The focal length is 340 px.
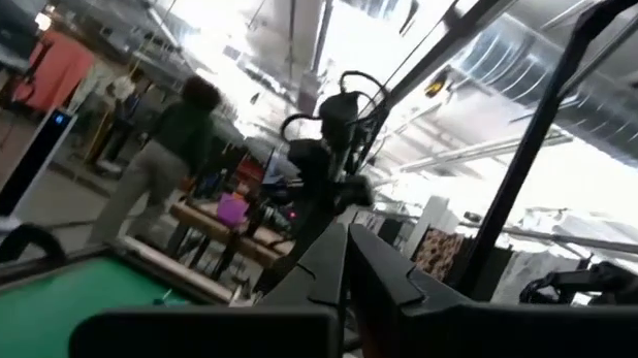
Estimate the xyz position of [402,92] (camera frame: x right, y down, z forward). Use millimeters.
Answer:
(655, -684, 2642)

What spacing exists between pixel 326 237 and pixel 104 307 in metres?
0.57

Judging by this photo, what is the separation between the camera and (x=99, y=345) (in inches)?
1.40

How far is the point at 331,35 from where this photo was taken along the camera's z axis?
3.36 metres

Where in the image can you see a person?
[172, 149]

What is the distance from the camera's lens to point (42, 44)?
363.0cm

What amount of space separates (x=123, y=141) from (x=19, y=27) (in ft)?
5.57

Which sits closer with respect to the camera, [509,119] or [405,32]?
[405,32]

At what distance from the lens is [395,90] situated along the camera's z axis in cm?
266.3

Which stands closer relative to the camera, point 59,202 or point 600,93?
point 600,93

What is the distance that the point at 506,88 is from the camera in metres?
2.50

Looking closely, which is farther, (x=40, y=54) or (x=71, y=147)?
(x=71, y=147)

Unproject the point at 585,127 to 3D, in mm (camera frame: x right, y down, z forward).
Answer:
(2156, -417, 2677)

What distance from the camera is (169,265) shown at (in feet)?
2.65

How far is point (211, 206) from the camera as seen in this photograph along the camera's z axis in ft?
7.07

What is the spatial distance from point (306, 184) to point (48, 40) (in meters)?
4.68

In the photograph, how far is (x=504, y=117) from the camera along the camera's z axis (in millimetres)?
3230

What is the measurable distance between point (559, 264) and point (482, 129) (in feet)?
5.07
